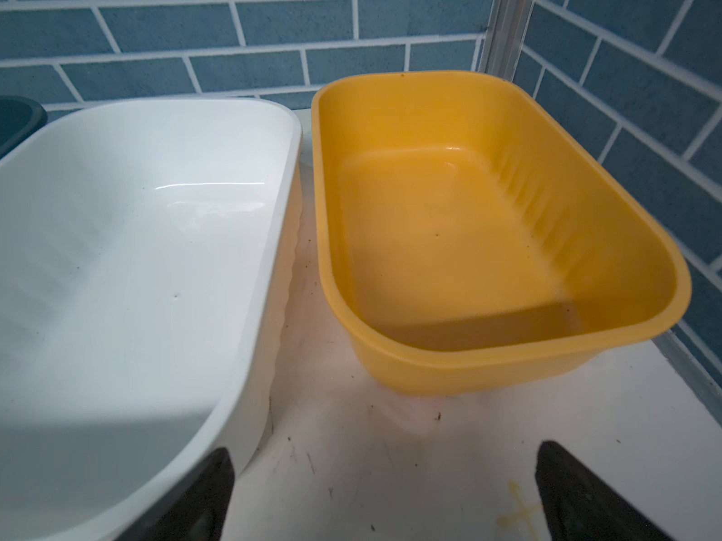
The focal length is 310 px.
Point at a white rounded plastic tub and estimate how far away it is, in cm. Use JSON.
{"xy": [117, 244], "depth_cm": 22.6}
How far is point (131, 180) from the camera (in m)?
0.25
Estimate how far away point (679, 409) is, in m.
0.17
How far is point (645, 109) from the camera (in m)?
0.24
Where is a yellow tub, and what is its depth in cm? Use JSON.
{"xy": [496, 265], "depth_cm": 22.4}
